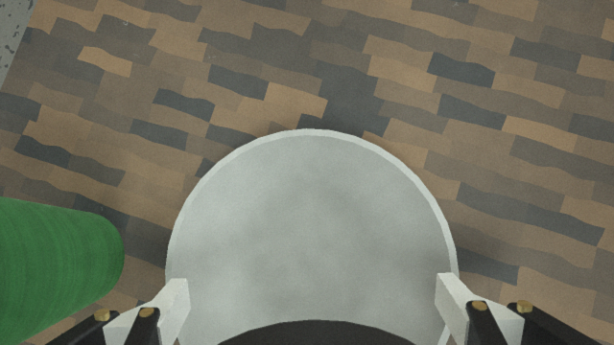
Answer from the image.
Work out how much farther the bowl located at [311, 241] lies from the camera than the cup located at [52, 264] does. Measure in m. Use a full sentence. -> The distance from the camera to the bowl located at [311, 241] exceeds that to the cup located at [52, 264] by 0.043 m.
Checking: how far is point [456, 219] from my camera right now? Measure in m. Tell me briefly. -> The camera is separated from point [456, 219] by 0.177 m.
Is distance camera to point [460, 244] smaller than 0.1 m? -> Nope.
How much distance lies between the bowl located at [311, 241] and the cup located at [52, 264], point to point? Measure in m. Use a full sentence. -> Measured in 3D, the distance from the bowl located at [311, 241] to the cup located at [52, 264] is 0.107 m.
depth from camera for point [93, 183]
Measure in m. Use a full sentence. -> From the viewpoint of this photo, point [93, 183] is 0.198 m away.
